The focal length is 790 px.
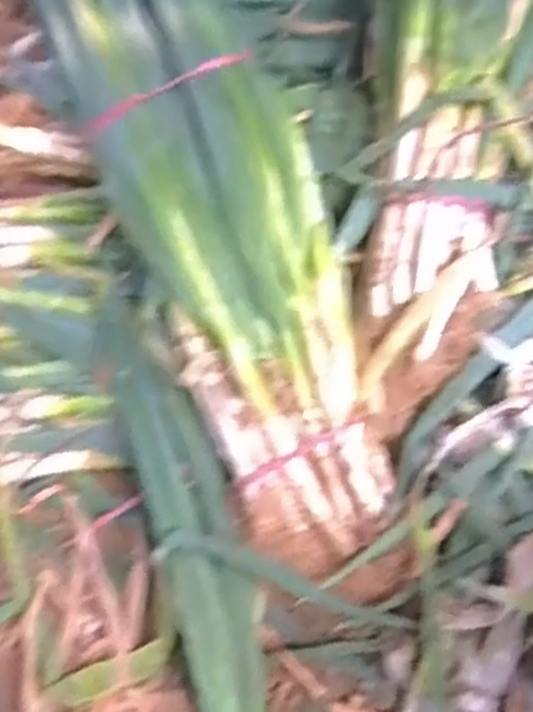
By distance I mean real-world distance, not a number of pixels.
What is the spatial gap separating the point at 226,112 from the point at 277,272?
0.699 ft

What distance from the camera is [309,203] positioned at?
3.232 feet

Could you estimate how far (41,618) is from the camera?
0.932m

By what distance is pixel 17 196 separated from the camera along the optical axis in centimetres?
122.5

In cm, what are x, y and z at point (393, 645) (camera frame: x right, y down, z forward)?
(13.9, 31.4, 86.3)

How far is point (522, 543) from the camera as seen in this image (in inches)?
33.48

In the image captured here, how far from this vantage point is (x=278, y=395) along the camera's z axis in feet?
3.202

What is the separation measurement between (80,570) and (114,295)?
0.351 metres

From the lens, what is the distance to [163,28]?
102.3cm

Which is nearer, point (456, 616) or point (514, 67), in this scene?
point (456, 616)

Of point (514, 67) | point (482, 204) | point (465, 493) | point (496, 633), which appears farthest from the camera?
point (514, 67)

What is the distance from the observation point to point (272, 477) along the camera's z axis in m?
0.939

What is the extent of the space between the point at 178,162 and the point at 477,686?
0.689m

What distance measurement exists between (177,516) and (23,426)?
0.889ft

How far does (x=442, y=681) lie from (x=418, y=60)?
2.511 ft

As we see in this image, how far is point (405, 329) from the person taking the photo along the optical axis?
0.970m

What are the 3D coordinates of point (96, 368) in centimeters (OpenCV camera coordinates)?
(-22.6, 1.7, 107.2)

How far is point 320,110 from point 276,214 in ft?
0.807

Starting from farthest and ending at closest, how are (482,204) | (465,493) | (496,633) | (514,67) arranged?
(514,67)
(482,204)
(465,493)
(496,633)

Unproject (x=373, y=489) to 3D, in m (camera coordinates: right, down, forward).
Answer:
(0.125, 0.156, 0.927)

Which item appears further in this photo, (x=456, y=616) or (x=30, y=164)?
(x=30, y=164)

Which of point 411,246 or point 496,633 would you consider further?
point 411,246

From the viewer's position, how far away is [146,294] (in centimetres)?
104.4
